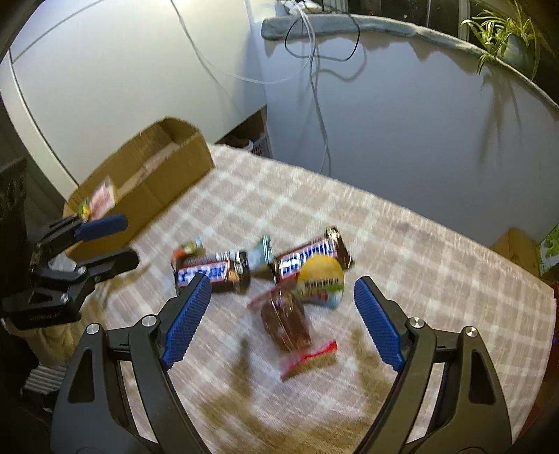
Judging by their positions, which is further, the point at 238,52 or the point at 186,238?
the point at 238,52

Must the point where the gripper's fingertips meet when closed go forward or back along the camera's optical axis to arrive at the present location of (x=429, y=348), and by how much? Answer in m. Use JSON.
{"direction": "back", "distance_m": 0.076}

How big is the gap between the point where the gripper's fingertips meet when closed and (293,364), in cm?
7.0

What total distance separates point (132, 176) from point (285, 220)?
318 millimetres

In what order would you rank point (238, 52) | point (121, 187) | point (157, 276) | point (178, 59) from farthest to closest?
point (238, 52)
point (178, 59)
point (121, 187)
point (157, 276)

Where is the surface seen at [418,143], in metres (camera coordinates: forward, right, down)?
(0.474, 0.380, -0.214)

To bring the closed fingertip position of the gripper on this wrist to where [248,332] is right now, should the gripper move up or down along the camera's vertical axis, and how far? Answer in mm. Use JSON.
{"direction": "down", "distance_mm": 61}

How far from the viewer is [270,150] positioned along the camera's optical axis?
0.868 meters

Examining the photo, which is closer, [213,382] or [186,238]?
[213,382]

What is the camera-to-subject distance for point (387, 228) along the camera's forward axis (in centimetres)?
20.6

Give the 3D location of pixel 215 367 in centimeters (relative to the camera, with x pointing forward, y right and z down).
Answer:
(15.0, -5.6, 12.8)

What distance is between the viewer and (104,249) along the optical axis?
21.1 cm

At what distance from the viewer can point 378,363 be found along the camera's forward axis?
135 millimetres

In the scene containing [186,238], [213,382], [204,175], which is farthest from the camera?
[204,175]

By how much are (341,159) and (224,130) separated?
1.295 ft

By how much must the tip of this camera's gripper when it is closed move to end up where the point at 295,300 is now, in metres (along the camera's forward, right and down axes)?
(0.019, 0.010, 0.021)

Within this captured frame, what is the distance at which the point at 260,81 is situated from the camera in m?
0.611

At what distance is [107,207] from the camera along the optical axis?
232mm

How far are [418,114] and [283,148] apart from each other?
0.530 metres

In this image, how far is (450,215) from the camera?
0.548 meters

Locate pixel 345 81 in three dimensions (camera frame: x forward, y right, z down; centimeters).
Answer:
(47.7, 17.8, -37.9)

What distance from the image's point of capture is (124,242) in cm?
23.6

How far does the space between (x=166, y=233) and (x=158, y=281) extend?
65 millimetres

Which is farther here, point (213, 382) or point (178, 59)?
point (178, 59)

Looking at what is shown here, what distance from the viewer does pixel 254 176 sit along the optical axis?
278 mm

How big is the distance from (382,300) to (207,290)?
0.090 meters

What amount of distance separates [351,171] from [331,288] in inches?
24.39
